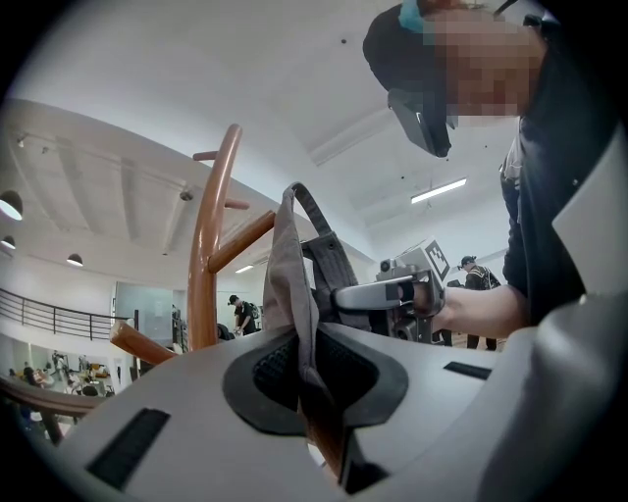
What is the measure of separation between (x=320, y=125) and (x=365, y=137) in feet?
2.177

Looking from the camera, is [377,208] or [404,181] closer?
[404,181]

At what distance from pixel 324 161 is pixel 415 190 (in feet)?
7.415

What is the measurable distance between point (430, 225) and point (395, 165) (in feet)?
6.474

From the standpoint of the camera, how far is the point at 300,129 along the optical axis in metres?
1.762

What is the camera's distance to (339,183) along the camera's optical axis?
8.467 feet

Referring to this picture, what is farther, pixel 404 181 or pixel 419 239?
pixel 419 239

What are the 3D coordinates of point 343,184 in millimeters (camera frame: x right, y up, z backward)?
(631, 1318, -2804)

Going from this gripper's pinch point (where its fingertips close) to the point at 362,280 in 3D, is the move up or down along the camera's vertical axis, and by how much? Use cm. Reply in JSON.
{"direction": "down", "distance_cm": 81.3}

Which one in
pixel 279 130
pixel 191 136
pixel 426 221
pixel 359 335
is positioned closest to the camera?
pixel 359 335

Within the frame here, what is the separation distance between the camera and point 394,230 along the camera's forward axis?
3.762 metres

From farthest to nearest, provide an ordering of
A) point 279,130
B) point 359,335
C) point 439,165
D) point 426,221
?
point 426,221
point 439,165
point 279,130
point 359,335

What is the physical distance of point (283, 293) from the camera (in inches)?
4.20

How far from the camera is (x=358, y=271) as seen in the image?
411.8cm

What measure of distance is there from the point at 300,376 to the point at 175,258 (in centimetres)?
565.5

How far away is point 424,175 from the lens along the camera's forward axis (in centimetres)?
253.5

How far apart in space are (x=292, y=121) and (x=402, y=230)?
3.593 meters

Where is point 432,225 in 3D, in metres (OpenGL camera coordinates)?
(3.099, 0.655, -3.208)

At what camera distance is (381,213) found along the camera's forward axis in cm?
364.3

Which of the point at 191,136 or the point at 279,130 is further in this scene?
the point at 279,130

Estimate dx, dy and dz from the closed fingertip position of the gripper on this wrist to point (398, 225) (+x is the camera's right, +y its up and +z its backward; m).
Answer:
(2.369, 0.749, -3.611)

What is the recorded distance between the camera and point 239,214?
124.61 inches

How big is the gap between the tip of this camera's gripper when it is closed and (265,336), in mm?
46

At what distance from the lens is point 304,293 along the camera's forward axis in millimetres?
98

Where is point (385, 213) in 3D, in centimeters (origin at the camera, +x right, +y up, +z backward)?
(191.8, 98.0, -363.2)

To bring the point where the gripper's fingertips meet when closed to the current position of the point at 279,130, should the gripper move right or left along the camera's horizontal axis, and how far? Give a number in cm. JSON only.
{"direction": "left", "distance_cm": 39.4}
